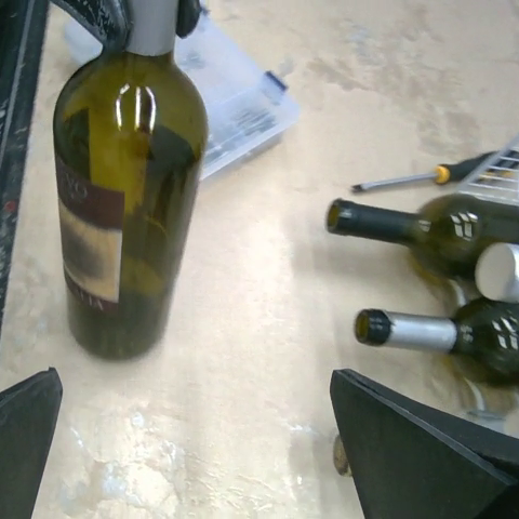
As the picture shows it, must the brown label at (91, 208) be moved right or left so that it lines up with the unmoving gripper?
Right
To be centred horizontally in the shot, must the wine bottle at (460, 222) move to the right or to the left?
Left
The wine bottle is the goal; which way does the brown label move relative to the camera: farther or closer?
Farther
